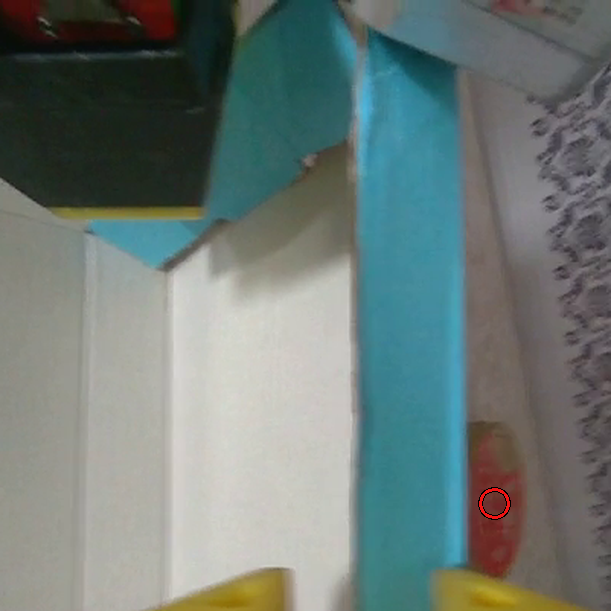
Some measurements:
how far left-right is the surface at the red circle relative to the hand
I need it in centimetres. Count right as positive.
+8.3
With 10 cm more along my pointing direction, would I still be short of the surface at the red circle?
yes
